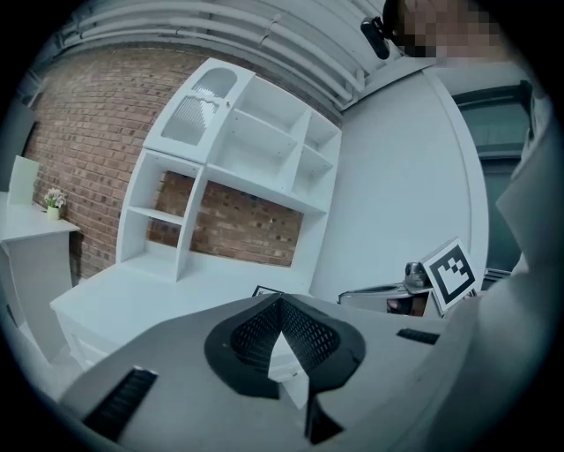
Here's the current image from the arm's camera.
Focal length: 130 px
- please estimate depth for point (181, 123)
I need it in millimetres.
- 413 mm
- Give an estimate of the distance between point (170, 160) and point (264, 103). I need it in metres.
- 0.725 m
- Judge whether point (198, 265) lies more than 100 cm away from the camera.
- No
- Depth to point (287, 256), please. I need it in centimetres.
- 105.6 cm
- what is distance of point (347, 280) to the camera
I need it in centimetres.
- 89.2 cm
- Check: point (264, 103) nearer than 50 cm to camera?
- No
